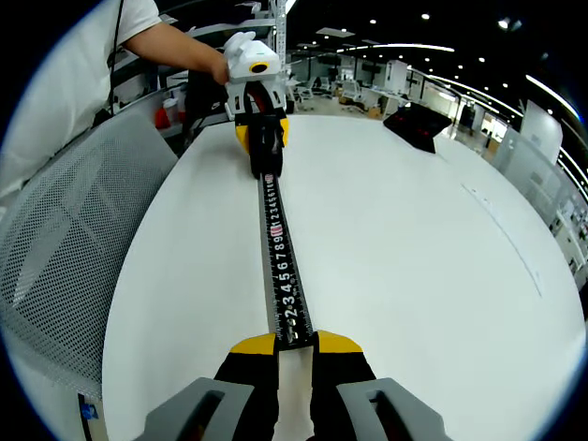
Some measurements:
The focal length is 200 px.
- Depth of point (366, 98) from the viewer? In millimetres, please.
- 3687 mm.
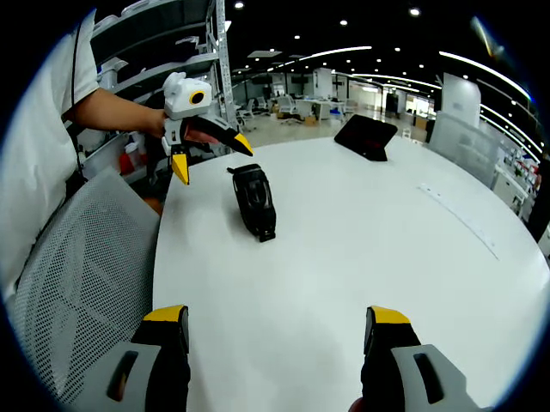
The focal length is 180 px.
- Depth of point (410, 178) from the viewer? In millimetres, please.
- 380 mm.
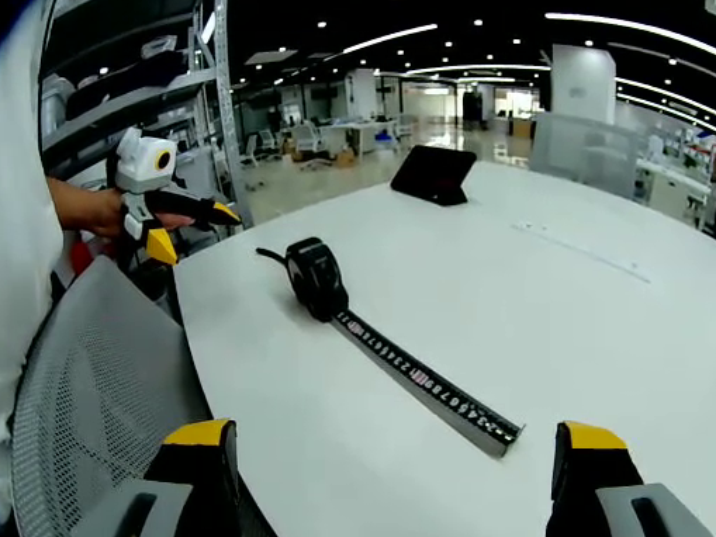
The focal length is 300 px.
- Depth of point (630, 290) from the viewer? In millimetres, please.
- 301 mm.
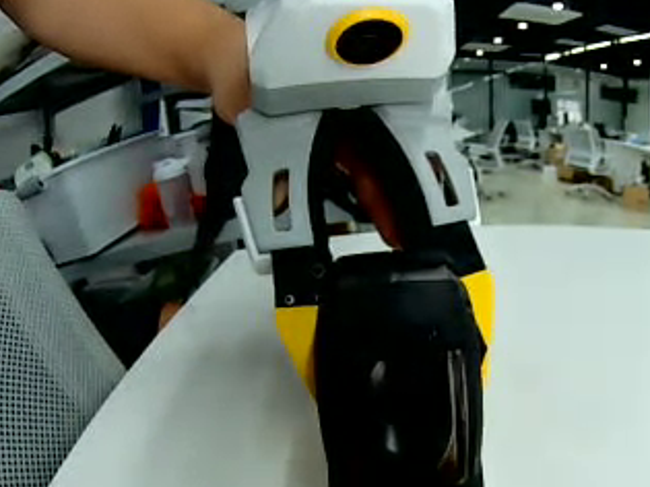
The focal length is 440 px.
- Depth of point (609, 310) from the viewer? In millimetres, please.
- 253 mm.
